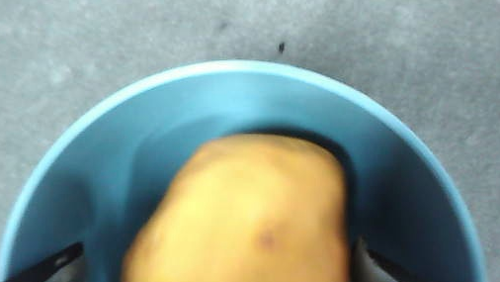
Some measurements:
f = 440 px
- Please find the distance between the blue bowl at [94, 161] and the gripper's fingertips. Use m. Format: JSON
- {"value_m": 0.046}
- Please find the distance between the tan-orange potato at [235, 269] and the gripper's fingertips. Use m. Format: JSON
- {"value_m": 0.026}
